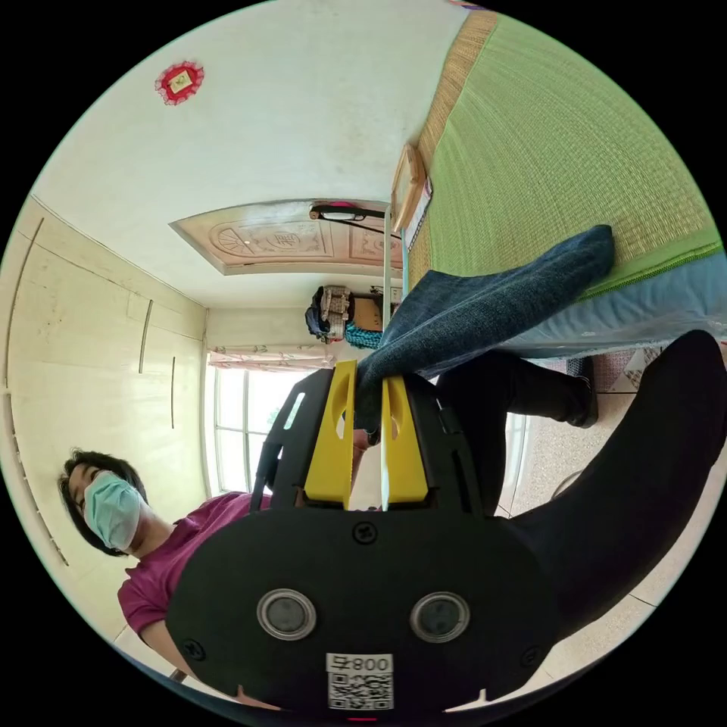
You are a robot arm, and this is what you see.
Guess how far point (301, 219) is from the lens. Measure in cm. Tell me briefly. Answer: It's 145 centimetres away.
How far off is point (230, 368) from whoever took this picture in cm? Tell me briefly. Answer: Close to 330 centimetres.
Can you tell me which is farther away, point (251, 456) or point (394, 194)? Tell me briefly. Answer: Point (251, 456), I'd say.
Could you work out the distance between point (251, 456) and point (234, 360) in cm? Tell me briefly. Answer: Somewhere around 188 centimetres.
